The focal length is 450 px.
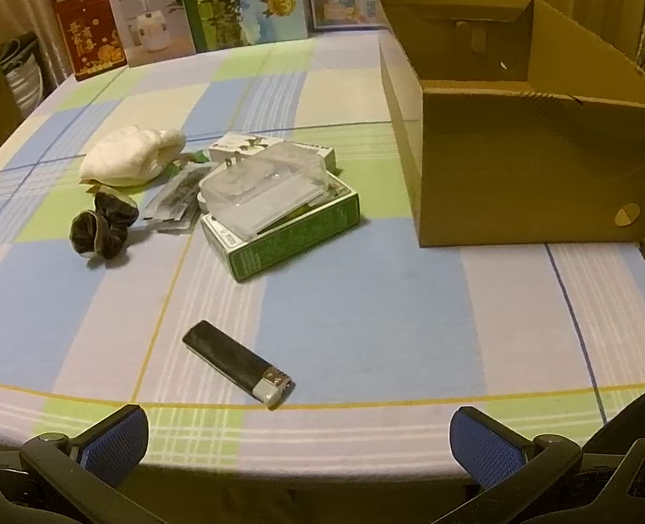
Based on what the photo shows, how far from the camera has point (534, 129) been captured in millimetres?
278

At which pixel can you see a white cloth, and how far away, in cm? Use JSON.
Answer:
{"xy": [131, 155], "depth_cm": 43.6}

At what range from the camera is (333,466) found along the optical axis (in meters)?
0.24

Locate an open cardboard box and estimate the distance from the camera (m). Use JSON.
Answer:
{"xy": [529, 131], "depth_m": 0.280}

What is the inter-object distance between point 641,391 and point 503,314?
0.11 m

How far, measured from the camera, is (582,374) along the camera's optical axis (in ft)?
0.85

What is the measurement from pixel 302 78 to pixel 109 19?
1.359 ft

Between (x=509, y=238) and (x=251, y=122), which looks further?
(x=251, y=122)

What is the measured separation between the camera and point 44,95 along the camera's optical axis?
5.148ft

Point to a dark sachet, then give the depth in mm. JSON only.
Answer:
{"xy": [176, 198], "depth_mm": 399}

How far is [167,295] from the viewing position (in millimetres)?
344

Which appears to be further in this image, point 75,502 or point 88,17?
point 88,17

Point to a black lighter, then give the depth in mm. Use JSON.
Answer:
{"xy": [238, 362], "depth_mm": 281}

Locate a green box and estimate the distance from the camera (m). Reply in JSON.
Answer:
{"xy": [282, 236], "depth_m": 0.346}

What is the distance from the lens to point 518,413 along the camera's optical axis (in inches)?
9.72

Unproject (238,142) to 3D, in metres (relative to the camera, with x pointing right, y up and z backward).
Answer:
(-0.085, 0.124, -0.461)

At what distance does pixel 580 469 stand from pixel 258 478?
0.658ft

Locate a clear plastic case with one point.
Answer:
[263,193]

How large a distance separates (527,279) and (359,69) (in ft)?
1.43

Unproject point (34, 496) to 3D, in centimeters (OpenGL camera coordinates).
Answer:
(-5.4, -4.3, -6.6)

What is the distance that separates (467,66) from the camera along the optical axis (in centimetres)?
56.3

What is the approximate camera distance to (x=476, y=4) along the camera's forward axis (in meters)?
0.50

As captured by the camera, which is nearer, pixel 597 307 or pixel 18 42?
pixel 597 307
